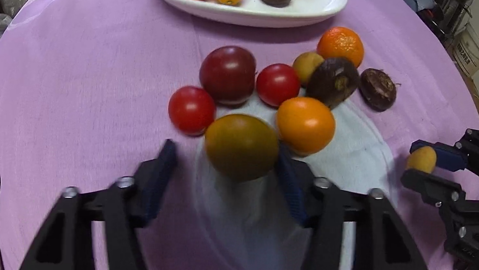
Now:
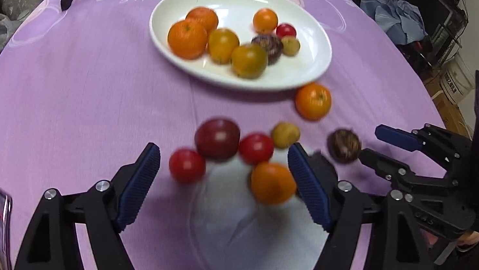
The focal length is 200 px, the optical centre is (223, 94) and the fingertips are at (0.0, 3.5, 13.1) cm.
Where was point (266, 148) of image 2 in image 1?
[289, 81]
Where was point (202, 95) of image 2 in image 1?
[208, 37]
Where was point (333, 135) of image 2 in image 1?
[364, 74]
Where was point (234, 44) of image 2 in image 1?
out of view
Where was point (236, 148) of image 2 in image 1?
[252, 85]
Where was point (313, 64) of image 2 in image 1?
[329, 3]
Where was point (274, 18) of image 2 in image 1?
out of view
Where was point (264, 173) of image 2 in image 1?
[293, 108]
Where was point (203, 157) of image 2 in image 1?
[212, 100]
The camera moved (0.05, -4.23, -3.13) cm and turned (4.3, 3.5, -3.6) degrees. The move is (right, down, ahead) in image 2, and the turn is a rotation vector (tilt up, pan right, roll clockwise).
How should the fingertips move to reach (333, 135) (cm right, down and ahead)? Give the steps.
Match in image 1: (364, 74)
Lens distortion: too large to triangulate
Estimated depth: about 18.6 cm
Right of the camera: about 11.7 cm
Down from the camera: about 4.3 cm
From the fingertips = (right, down, depth) - fingertips = (11.7, 4.3, 18.6) - (0.0, 3.5, 13.1) = (11.7, 0.8, 5.5) cm
Is that point where the fingertips would close? no
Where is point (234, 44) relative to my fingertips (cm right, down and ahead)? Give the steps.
Match in image 1: out of view, so can't triangulate
Estimated depth: about 21.9 cm
Right of the camera = (x - centre x) * depth / focal length = (234 - 223) * 21.9 / 200 = 1.2 cm
Down from the camera = (y - centre y) * depth / focal length = (44 - 94) * 21.9 / 200 = -5.5 cm
From the fingertips = (right, down, depth) - fingertips = (1.2, -5.5, 21.9) - (0.0, 3.5, 13.1) = (1.2, -9.0, 8.8) cm
Is that point where the fingertips would close? no
